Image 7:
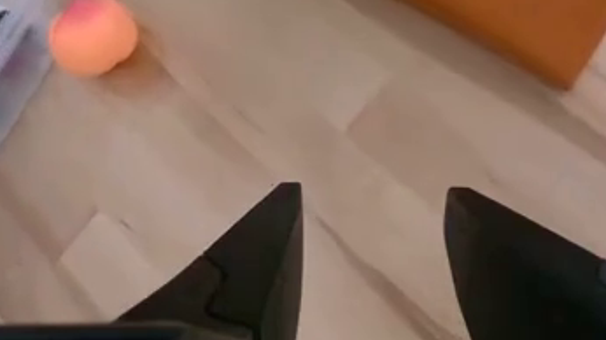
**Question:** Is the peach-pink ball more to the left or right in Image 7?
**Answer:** left

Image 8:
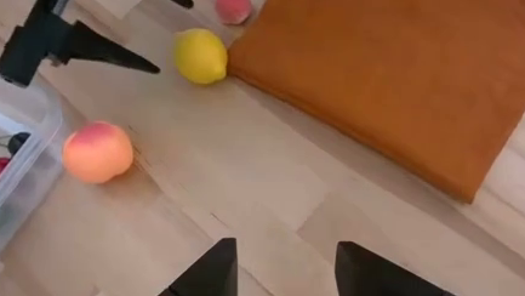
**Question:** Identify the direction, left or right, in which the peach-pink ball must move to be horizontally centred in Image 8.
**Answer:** right

